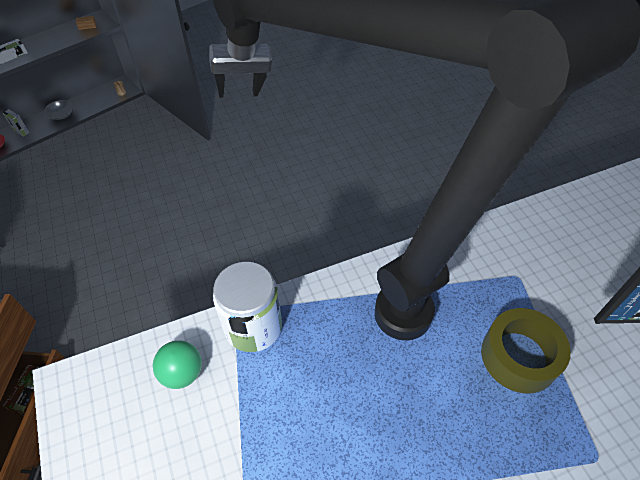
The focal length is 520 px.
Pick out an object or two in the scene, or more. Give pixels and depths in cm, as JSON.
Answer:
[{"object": "ball", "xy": [177, 364], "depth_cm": 69.3}]

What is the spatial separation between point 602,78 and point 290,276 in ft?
5.647

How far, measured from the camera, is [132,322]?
63.03 inches

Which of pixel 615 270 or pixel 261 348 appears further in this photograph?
pixel 615 270

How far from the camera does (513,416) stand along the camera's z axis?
710mm

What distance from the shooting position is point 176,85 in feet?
6.495

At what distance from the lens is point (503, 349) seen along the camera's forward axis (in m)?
0.717

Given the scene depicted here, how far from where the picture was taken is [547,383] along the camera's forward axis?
2.314 feet

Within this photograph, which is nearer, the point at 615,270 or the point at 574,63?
the point at 574,63

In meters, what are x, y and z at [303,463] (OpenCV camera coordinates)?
(-0.022, 0.293, 0.675)

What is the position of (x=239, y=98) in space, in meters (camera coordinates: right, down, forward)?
(-0.350, -0.616, 2.244)

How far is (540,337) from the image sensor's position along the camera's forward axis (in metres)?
0.760

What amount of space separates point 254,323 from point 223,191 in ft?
4.241

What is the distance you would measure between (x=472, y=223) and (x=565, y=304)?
1.259ft

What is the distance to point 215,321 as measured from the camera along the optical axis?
801mm

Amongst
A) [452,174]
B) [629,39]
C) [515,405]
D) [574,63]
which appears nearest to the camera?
[574,63]

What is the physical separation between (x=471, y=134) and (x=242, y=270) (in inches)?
14.88

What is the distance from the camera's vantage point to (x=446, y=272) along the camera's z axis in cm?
69.6
